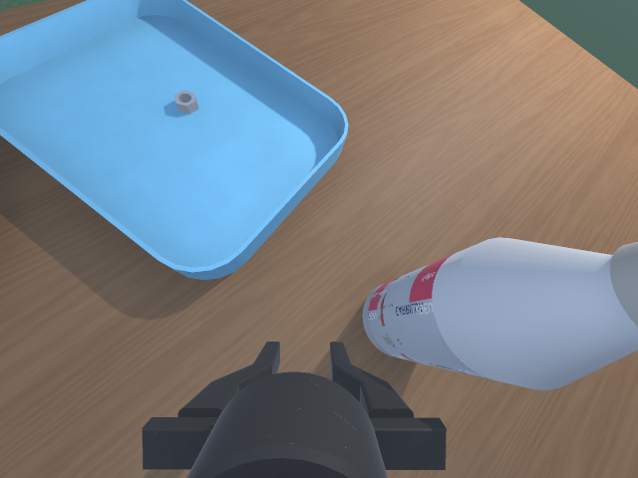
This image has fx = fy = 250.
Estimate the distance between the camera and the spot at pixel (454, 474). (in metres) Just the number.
0.191

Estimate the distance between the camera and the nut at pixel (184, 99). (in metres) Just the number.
0.262

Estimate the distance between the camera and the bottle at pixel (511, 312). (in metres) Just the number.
0.090

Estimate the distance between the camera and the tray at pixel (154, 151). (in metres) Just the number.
0.240

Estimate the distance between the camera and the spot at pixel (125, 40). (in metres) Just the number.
0.281

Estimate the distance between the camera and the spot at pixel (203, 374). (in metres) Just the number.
0.187

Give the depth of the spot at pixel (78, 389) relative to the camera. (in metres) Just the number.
0.172

